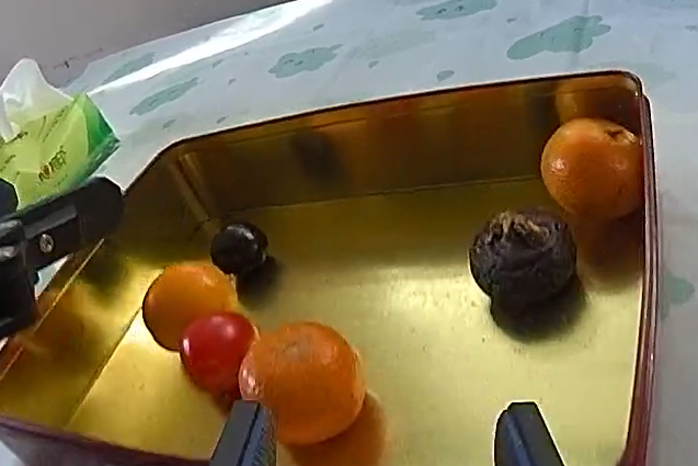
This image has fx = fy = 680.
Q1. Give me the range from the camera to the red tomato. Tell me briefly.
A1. Roughly 0.240 m.

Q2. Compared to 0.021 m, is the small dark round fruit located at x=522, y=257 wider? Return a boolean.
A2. True

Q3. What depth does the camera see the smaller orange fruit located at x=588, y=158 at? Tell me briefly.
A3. Maybe 0.231 m.

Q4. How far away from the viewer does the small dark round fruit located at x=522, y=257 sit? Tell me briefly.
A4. Approximately 0.224 m.

